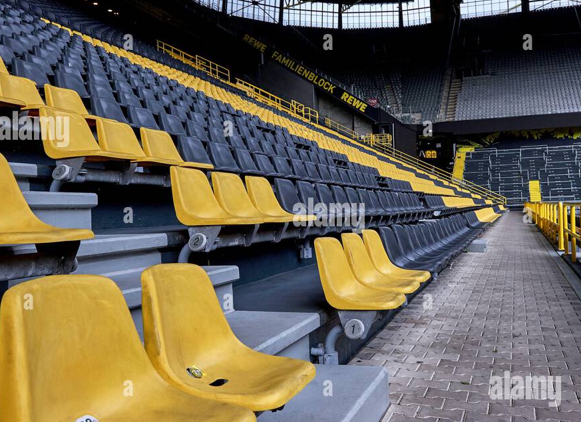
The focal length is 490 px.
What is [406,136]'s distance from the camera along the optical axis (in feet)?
81.6

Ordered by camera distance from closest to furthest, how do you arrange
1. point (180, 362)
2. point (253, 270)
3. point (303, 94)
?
point (180, 362)
point (253, 270)
point (303, 94)

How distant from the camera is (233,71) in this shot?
18.2 metres

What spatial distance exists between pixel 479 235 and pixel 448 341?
24.6 feet

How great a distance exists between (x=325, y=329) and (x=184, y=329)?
3.54ft

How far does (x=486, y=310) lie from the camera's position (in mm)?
3575

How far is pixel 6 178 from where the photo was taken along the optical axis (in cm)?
175

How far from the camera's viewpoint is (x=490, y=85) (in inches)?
1059

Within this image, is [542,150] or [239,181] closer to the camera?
[239,181]

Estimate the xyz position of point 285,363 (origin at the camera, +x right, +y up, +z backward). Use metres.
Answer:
(-0.01, -0.45, -1.43)

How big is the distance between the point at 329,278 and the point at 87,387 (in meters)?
1.37

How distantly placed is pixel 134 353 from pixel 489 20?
1131 inches

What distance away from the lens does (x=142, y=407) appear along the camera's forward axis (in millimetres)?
1092

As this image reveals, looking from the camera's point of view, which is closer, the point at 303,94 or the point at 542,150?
the point at 303,94

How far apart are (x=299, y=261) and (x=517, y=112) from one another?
80.2 ft

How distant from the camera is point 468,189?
20978 mm

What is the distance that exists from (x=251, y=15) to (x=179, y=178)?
2513 cm

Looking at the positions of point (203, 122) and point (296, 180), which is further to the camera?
point (203, 122)

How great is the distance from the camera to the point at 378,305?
2162 mm

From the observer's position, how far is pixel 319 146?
402 inches

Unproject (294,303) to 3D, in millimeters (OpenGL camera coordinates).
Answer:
(21, -457, -2403)

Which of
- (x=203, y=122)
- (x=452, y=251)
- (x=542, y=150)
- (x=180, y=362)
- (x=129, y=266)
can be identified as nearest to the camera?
(x=180, y=362)

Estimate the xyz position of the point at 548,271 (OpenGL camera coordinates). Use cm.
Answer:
(295, -68, -540)
